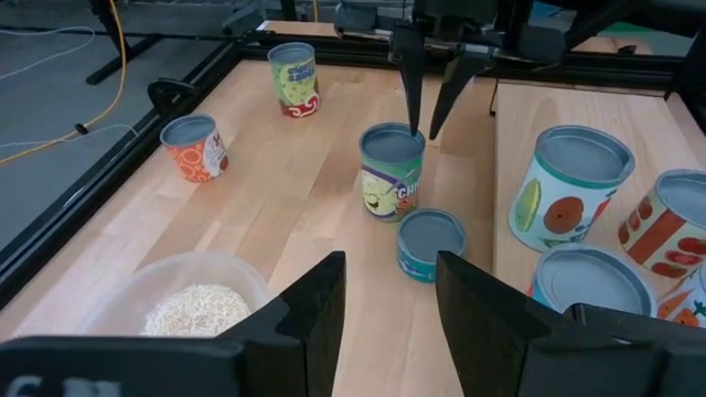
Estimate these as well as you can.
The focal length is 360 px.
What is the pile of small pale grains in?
The grains are in a clear, whitish bowl.
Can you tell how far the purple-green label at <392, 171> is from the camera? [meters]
About 0.33 m.
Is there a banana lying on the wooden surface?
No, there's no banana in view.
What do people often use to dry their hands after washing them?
A towel
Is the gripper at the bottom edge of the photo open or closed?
Open
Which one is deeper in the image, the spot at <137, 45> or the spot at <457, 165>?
The spot at <137, 45>, it's more distant.
